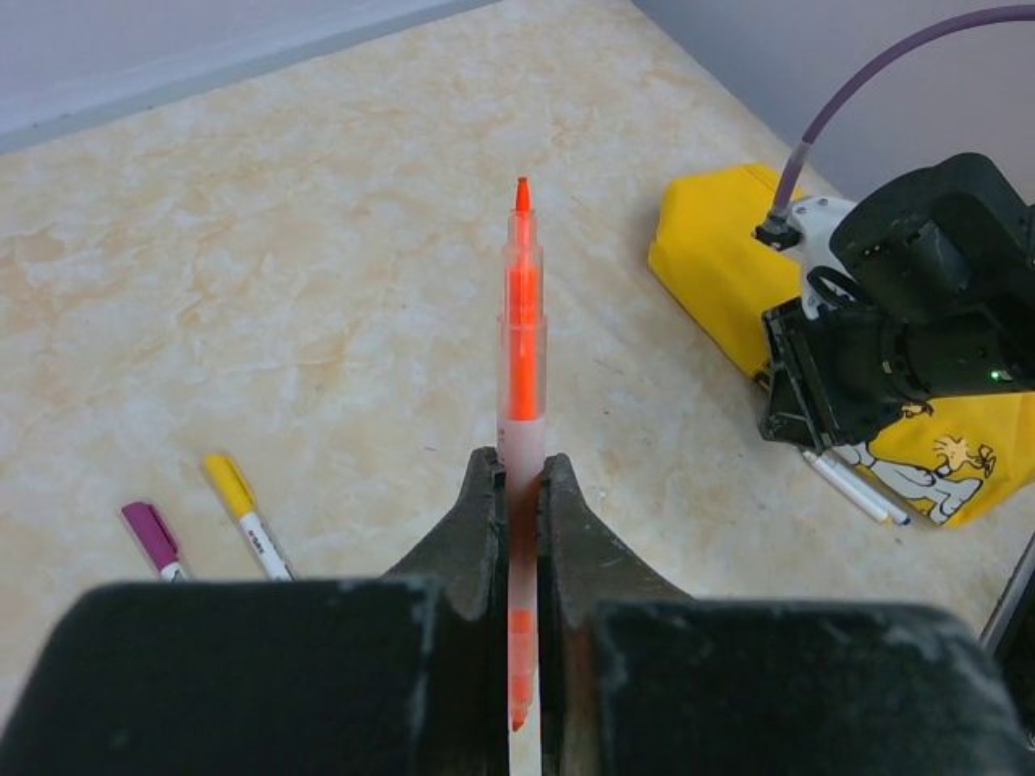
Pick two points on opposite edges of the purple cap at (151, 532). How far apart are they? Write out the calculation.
Real span ≈ 3.9 cm
Edges: (134, 503), (170, 563)
Span in the image = √((170 − 134)² + (563 − 503)²) = 70 px
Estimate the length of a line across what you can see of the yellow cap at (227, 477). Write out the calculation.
Real span ≈ 4.1 cm
Edges: (214, 454), (248, 513)
Span in the image = √((248 − 214)² + (513 − 454)²) = 68 px
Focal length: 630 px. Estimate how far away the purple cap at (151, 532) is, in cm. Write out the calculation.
Depth = focal length × real span / span in the image = 630 × 3.9 / 70 = 35.1 cm
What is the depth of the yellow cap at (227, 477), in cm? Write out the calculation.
Depth = focal length × real span / span in the image = 630 × 4.1 / 68 = 38.0 cm
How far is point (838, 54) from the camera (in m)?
0.628
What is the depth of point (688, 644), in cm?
3.3
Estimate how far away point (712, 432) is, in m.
0.480
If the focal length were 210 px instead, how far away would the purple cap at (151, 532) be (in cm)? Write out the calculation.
Depth = focal length × real span / span in the image = 210 × 3.9 / 70 = 11.7 cm
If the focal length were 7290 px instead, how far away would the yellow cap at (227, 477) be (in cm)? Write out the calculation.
Depth = focal length × real span / span in the image = 7290 × 4.1 / 68 = 439.5 cm
